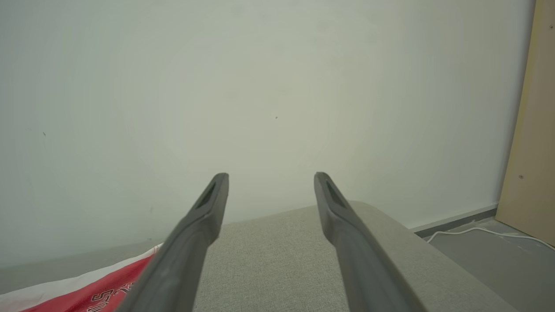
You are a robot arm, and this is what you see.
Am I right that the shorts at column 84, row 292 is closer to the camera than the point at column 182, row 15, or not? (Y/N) Y
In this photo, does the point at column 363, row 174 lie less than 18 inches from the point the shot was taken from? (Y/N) N
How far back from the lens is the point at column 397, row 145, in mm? It's 677 millimetres away.
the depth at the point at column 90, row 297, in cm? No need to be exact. Maybe 26 centimetres.
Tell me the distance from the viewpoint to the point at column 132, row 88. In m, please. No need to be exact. The point at column 132, row 88 sits about 0.50 metres away.
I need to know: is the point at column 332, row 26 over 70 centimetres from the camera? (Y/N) N
